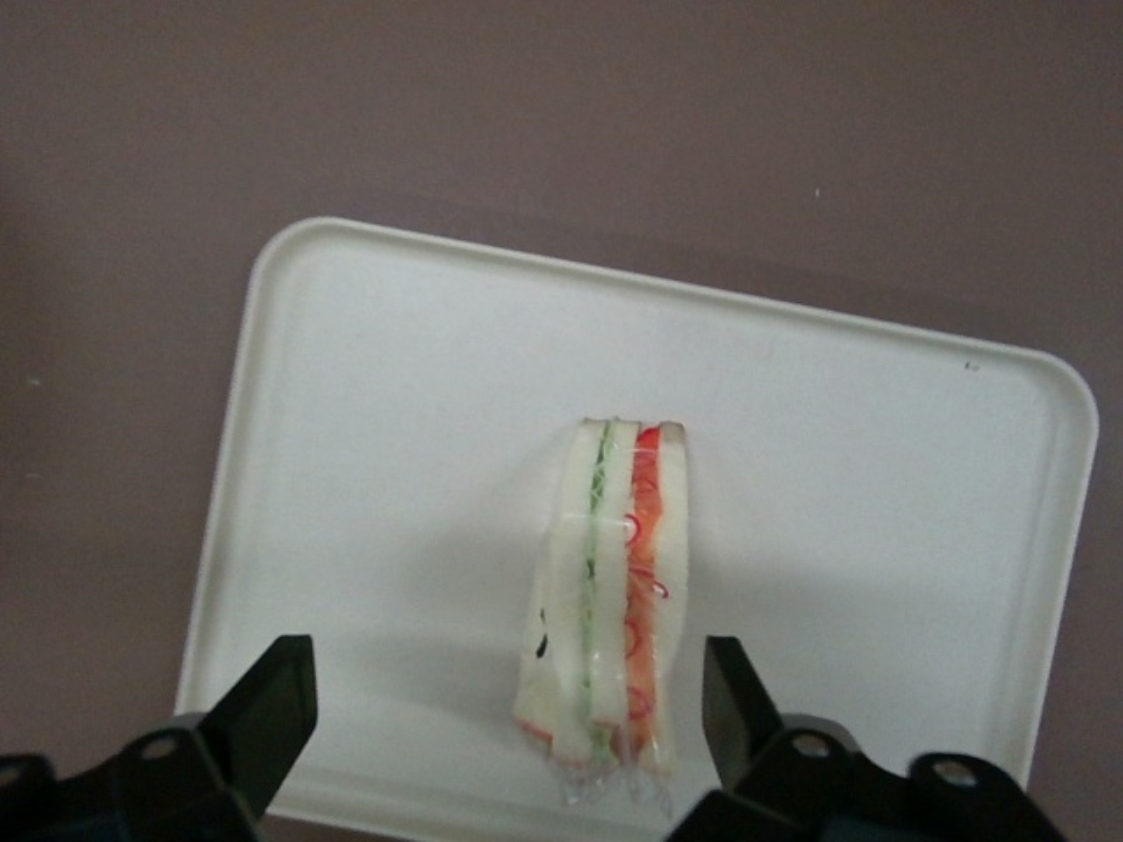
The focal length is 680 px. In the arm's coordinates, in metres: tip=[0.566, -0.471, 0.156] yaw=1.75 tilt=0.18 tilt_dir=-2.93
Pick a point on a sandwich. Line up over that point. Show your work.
Sandwich: at (606, 597)
Spot straight below the gripper: (537, 562)
Gap right in the picture ≈ 0.026 m
Gap up in the picture ≈ -0.008 m
Picture right, in the arm's axes = (cos(yaw), sin(yaw)) = (cos(1.75), sin(1.75)) = (-0.178, 0.984)
Picture up, in the arm's axes = (-sin(yaw), cos(yaw)) = (-0.984, -0.178)
Move = gap right × picture right + gap up × picture up = 0.026 × (-0.178, 0.984) + (-0.008) × (-0.984, -0.178) = (0.003, 0.027) m
Goal = tip + move = (0.566, -0.471) + (0.003, 0.027) = (0.569, -0.444) m
Distance to move = √(0.003² + 0.027²) = 0.027 m
Already lined up (within 0.02 m)? 0.027 ≥ 0.02, so no
